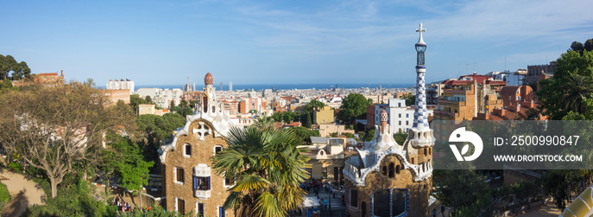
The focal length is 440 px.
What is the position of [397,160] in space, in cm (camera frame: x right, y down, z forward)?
(553, 284, 2419)

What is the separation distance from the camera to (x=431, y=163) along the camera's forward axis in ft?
84.5

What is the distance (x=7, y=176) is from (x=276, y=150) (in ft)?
104

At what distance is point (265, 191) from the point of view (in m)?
14.1

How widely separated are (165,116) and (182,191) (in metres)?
35.7

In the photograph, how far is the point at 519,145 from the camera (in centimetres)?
3028

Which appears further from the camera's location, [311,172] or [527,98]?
[527,98]

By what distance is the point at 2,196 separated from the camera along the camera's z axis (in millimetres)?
30542

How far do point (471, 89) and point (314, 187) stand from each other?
34449 mm

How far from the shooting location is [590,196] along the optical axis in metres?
12.0

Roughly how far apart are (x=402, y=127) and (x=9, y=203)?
5335 centimetres

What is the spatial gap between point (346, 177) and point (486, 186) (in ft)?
24.3

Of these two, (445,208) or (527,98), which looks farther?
(527,98)

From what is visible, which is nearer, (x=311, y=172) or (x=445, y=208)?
(x=445, y=208)

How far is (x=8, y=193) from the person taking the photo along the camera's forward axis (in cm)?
3196

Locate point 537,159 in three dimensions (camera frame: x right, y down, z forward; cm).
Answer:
(1546, 327, 2836)

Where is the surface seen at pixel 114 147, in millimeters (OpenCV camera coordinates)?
(-12984, 2769, 31396)

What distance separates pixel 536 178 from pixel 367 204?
9.30 m

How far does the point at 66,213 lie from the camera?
23.4 metres

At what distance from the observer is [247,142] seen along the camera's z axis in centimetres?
1421

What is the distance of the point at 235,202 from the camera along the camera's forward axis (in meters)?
14.2

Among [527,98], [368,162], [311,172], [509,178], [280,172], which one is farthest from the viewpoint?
[527,98]

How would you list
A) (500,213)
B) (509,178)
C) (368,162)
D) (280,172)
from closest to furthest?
(280,172)
(500,213)
(368,162)
(509,178)
